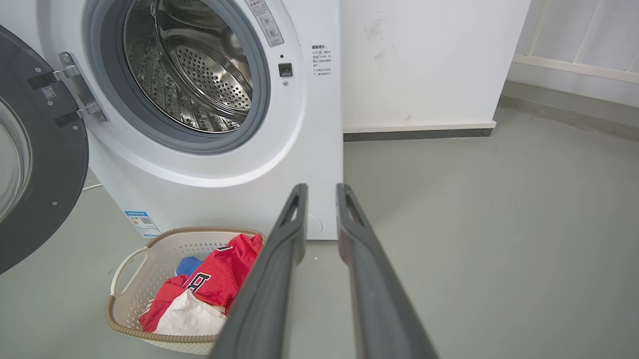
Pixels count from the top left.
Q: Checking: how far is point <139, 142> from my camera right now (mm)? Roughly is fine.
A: 549 mm
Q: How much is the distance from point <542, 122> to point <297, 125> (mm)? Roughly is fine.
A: 1326 mm
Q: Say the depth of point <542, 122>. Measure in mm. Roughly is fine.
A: 1153 mm
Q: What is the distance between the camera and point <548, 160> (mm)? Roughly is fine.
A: 926 mm
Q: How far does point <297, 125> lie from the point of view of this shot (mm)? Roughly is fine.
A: 487 mm
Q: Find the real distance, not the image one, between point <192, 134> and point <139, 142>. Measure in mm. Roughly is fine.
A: 117 mm
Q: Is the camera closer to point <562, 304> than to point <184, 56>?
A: Yes
